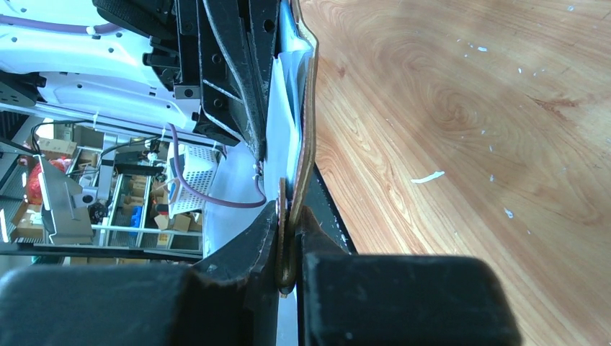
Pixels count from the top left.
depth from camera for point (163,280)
Approx. 34 mm.
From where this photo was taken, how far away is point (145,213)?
Approx. 4101 mm.
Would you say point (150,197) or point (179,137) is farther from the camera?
Point (150,197).
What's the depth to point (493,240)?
Approx. 203 mm.
